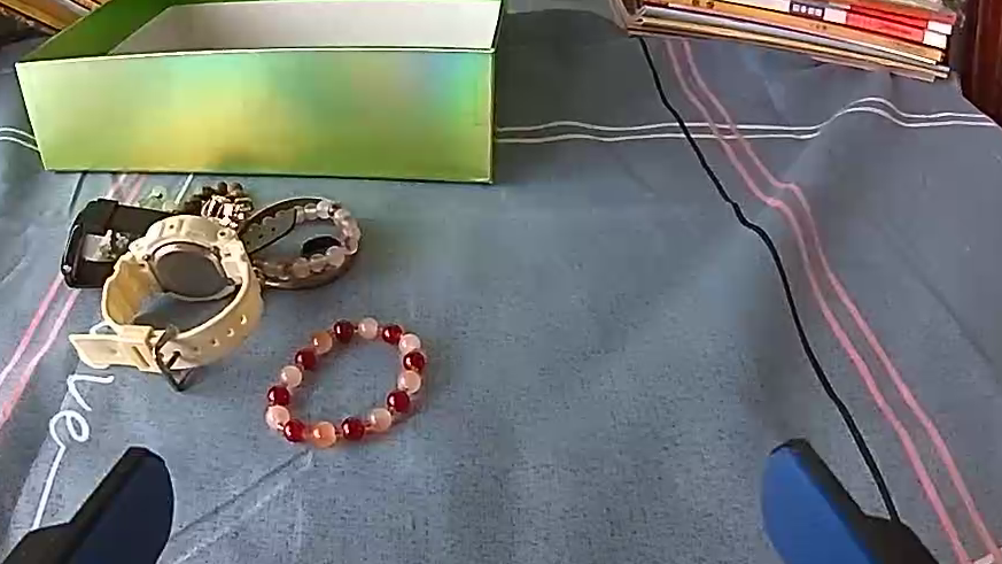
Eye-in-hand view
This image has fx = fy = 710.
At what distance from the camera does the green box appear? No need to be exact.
Approximately 33 centimeters.
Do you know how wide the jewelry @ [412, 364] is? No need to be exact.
Approximately 5 centimeters.
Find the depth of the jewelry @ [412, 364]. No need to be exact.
Approximately 26 centimeters.
